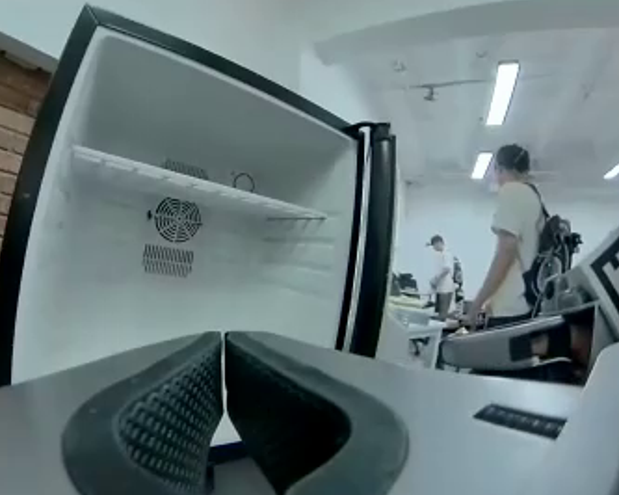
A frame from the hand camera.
- How far into the scene is the spot at pixel <324, 15>, counting from the camera?
- 48.9 in
- Of the spot at pixel <92, 8> and the spot at pixel <357, 276>, which one is farther from the camera?
- The spot at pixel <357, 276>
- With the spot at pixel <17, 201> as zero, what's the depth of the spot at pixel <106, 250>?
- 8.4 in
- Now find how far the spot at pixel <363, 326> is from the spot at pixel <8, 6>.
- 38.4 in
- What distance is the spot at pixel <8, 6> from the camera at?
- 9.3 in
- If I'm looking through this camera, how far away is the spot at pixel <363, 326>?
- 15.8 in
- What's the distance between the spot at pixel <106, 250> and the spot at pixel <92, 8>?
- 13.1 in
